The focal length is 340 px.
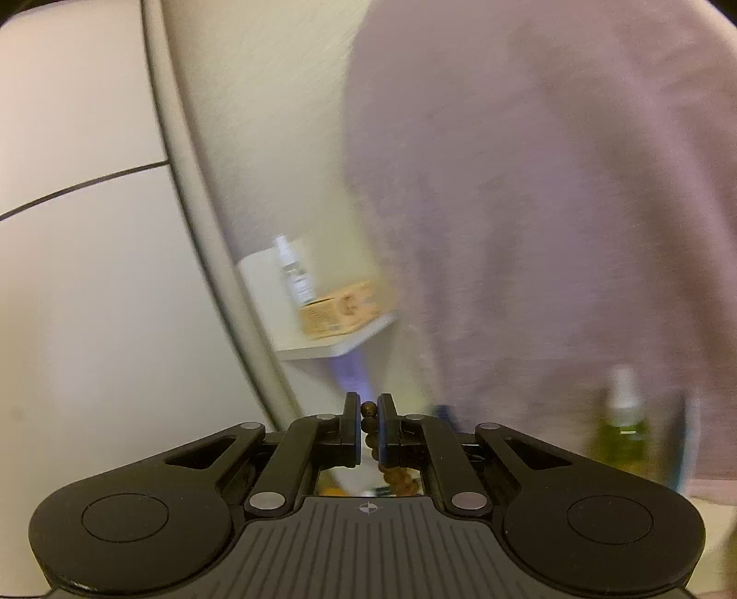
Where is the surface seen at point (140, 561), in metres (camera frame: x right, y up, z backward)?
(-0.034, -0.037, -0.034)

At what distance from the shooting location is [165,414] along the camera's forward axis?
0.500m

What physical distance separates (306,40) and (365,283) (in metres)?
0.338

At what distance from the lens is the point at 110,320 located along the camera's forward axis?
0.446m

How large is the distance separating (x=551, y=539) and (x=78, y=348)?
602 millimetres

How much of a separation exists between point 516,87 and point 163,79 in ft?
2.299

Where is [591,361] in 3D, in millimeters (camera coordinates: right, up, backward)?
(197, -39, -251)

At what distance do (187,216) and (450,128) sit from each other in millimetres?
521

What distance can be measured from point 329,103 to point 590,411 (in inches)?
17.49

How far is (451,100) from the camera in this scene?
0.807ft

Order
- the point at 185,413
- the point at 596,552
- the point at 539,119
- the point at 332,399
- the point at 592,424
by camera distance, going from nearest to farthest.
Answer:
the point at 596,552 → the point at 539,119 → the point at 592,424 → the point at 332,399 → the point at 185,413

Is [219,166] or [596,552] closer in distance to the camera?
[596,552]

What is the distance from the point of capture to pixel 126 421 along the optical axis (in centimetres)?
44.6

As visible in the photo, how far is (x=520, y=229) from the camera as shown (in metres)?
0.256

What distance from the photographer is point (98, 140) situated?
16.53 inches

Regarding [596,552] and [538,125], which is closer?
[596,552]

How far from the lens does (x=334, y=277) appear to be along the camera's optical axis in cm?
43.2

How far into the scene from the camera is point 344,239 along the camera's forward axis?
0.409 m

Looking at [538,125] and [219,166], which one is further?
[219,166]

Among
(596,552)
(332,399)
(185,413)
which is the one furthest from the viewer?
(185,413)

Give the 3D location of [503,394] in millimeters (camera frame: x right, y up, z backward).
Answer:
(139, -78, -323)

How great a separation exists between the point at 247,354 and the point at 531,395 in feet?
1.618

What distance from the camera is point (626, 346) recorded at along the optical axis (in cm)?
22.5
